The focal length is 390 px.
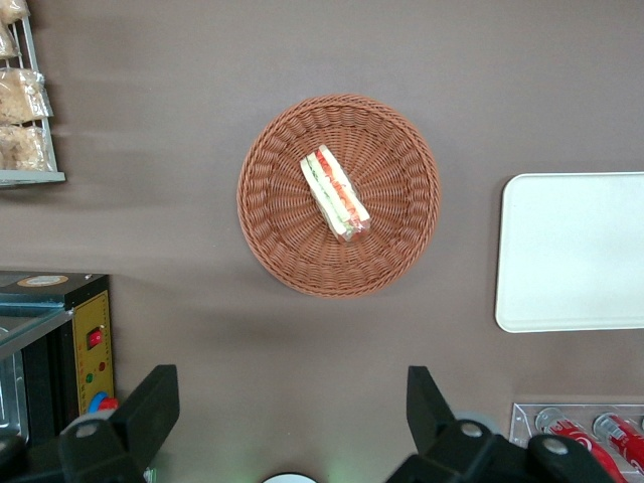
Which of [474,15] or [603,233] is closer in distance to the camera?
[474,15]

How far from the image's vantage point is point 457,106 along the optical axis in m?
0.60

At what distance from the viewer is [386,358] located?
672mm

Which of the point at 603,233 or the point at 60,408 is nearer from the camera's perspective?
the point at 60,408

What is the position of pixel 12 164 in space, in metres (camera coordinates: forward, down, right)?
(0.550, -0.117, -0.443)

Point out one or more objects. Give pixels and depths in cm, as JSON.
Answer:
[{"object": "basket", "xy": [273, 215], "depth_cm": 61.0}]

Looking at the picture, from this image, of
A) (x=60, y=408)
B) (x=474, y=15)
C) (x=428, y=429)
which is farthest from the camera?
(x=474, y=15)

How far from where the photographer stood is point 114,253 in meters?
0.63

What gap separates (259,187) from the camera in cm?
58.7

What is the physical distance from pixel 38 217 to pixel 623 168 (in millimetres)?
937

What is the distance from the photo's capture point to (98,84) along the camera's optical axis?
1.908 feet

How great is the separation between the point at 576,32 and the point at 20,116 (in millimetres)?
819

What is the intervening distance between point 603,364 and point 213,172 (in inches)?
29.31

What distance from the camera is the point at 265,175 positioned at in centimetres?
58.8

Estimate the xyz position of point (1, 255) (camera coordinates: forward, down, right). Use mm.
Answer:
(621, 13, -517)

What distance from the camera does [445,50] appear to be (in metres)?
0.59

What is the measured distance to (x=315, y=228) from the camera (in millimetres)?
617

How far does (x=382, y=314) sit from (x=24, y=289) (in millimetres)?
530
